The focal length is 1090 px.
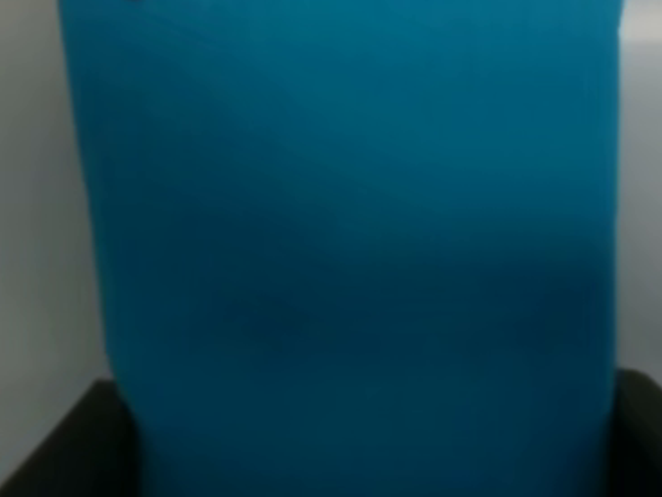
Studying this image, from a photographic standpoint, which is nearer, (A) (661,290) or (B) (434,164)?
(B) (434,164)

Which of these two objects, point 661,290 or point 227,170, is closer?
point 227,170

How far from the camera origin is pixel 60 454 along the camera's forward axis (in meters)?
0.113

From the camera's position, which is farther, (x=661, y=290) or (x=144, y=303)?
(x=661, y=290)

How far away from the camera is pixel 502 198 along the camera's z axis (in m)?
0.100

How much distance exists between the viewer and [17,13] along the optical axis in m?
0.122

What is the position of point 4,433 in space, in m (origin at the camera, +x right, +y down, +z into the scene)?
(-0.031, 0.017, 0.105)

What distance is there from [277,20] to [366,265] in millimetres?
24

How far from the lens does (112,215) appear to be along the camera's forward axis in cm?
10.2

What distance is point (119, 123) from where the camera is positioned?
9.9 centimetres

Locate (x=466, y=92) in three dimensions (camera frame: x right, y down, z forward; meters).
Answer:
(0.012, -0.014, 0.098)

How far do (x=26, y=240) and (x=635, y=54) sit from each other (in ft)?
0.236

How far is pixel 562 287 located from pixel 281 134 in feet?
0.098

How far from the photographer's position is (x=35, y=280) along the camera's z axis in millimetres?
126

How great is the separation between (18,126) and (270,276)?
0.131 feet

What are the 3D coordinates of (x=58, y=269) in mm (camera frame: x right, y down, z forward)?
(-31, 2, 127)

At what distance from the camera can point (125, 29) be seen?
0.097 meters

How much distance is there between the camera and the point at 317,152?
99 mm

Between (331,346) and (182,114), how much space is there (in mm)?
26

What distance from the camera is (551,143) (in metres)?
0.099

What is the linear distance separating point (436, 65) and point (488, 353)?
0.028 m
